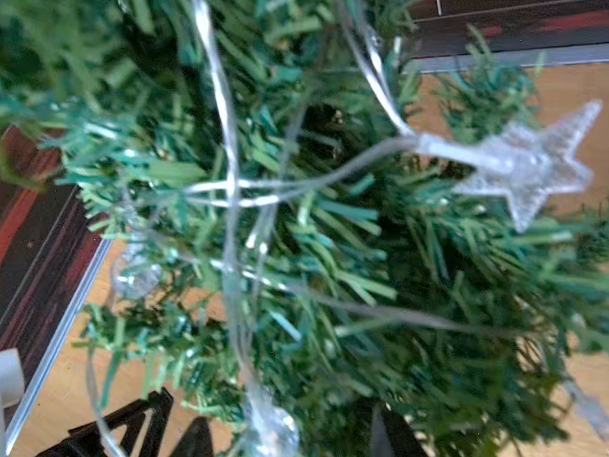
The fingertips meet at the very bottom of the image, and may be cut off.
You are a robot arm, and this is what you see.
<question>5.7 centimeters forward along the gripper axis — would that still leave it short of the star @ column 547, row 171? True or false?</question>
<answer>False.</answer>
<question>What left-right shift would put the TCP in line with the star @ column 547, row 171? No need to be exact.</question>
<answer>6 centimeters right.</answer>
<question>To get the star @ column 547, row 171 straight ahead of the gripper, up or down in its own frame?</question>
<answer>Up.</answer>
